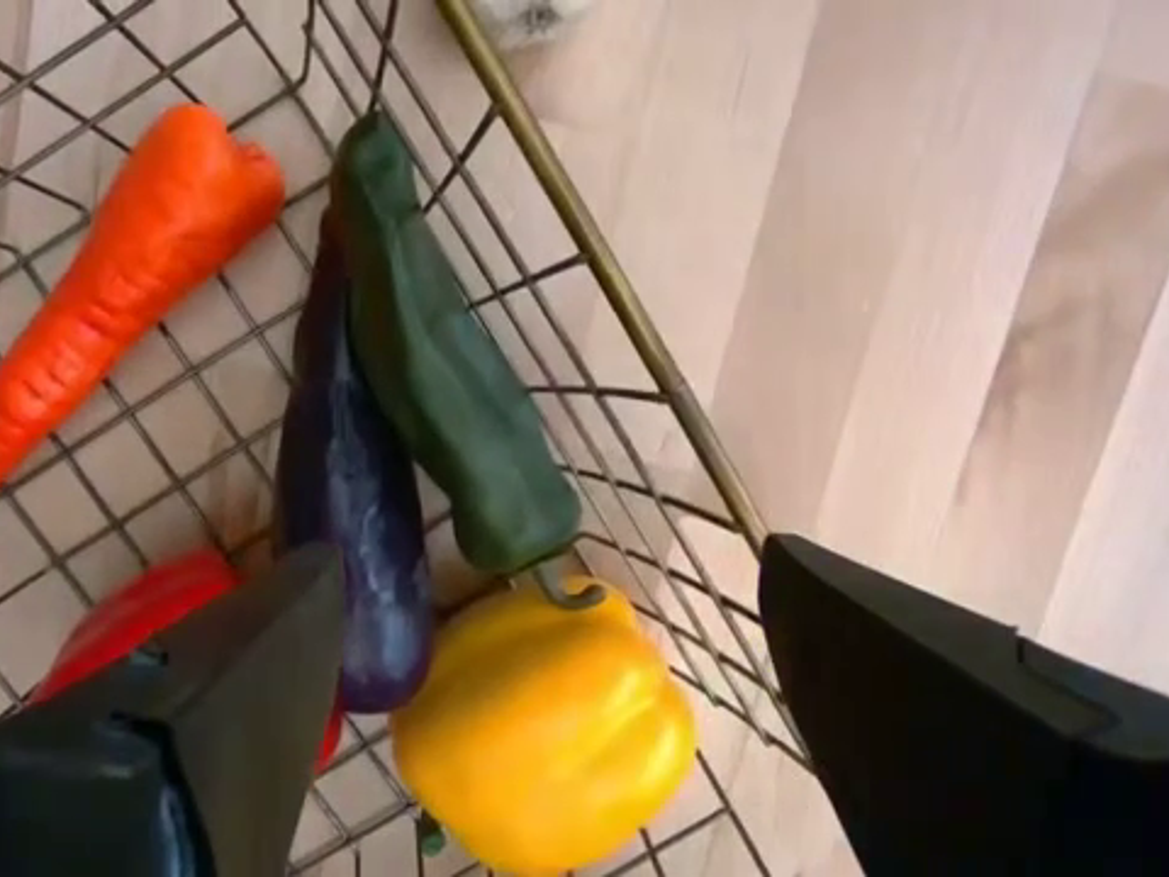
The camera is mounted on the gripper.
After mirroring the image left-to-right, which would appear higher, the carrot at pixel (101, 257) or the aubergine at pixel (351, 527)?

The carrot.

Suppose someone at the camera is told the carrot at pixel (101, 257) is rightward of the aubergine at pixel (351, 527). Were they told the truth?

No.

Which side of the image, right or left, is nearer to the carrot at pixel (101, 257)?

Left.

Between the claim that the yellow pepper at pixel (539, 729) is further left than the aubergine at pixel (351, 527) and the claim that the aubergine at pixel (351, 527) is further left than the yellow pepper at pixel (539, 729), which is mistaken, the first claim or the second claim?

The first claim.

